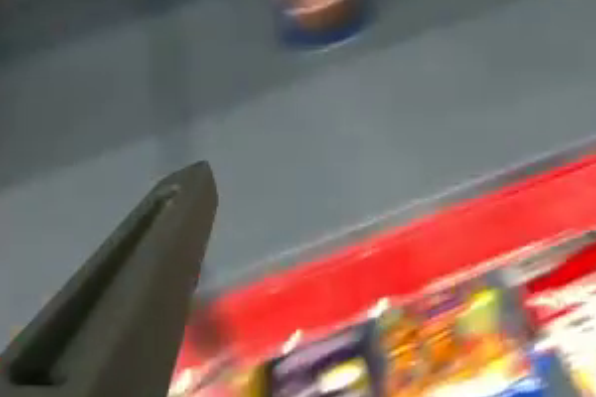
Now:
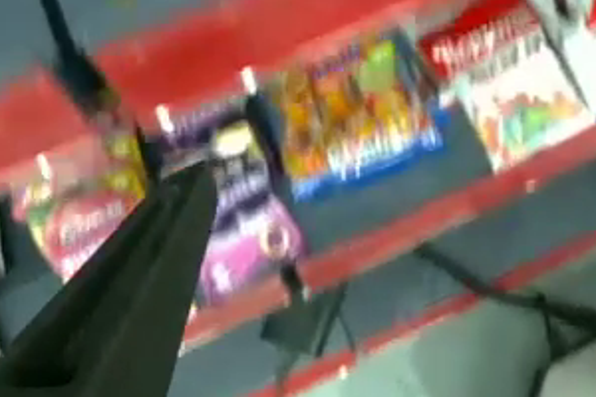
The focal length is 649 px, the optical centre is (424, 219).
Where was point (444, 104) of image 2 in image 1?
[541, 348]
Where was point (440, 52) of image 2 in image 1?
[537, 300]
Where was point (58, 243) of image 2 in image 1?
out of view
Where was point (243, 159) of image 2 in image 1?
out of view
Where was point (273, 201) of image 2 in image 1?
out of view
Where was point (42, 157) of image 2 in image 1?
hidden
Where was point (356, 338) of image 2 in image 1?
out of view
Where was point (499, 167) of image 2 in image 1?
out of view
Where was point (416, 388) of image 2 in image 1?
out of view
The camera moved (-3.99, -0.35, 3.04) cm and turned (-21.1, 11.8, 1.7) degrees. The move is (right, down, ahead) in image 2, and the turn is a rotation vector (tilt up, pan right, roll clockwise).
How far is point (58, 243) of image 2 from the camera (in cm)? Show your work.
Same point in image 1: out of view, so can't triangulate
Depth: about 62.8 cm
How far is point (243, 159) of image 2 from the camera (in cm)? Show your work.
Same point in image 1: out of view, so can't triangulate
Depth: about 65.8 cm
